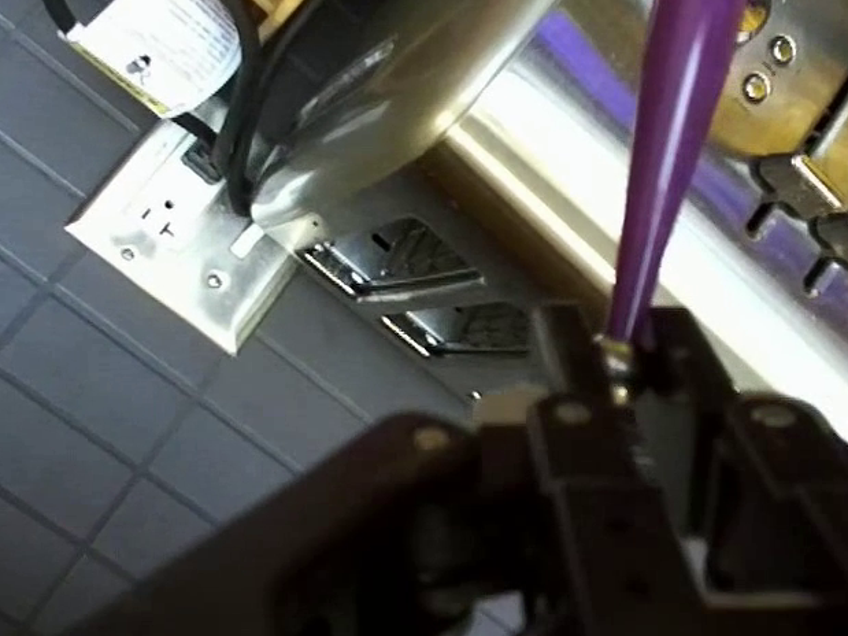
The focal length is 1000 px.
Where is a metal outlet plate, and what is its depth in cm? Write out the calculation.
Location: (185, 240)
Edge pixels: (114, 172), (275, 298)
Apparent size = sqrt((275 - 114)^2 + (298 - 172)^2) = 204 px
Actual size: about 11.3 cm
Distance from the camera = focal length * actual size / apparent size = 1000 * 11.3 / 204 = 55.4 cm
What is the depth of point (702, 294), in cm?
36.8
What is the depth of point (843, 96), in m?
0.38
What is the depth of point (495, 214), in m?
0.36
